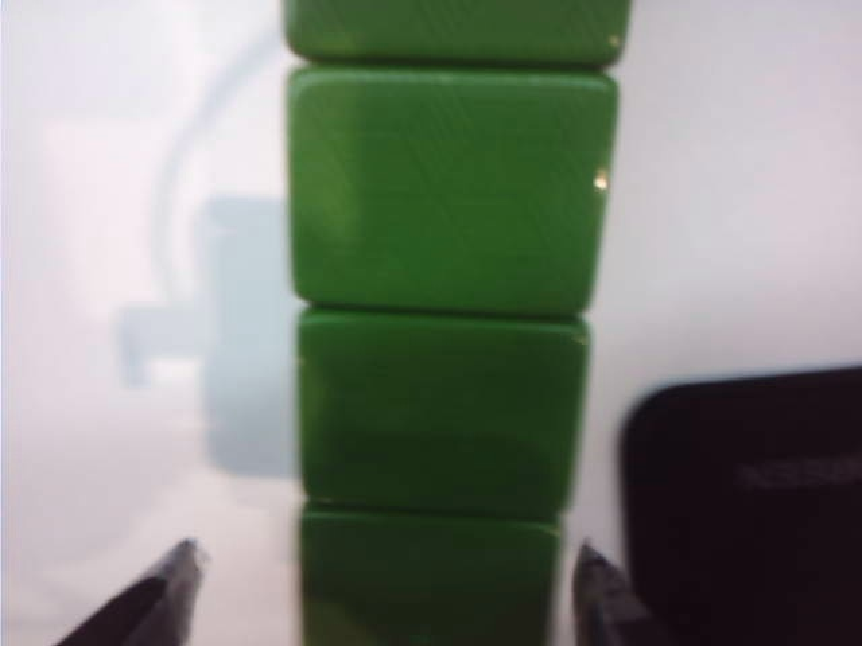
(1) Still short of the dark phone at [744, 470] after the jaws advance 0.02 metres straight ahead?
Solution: yes
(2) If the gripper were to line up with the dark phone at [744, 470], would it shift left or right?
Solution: right
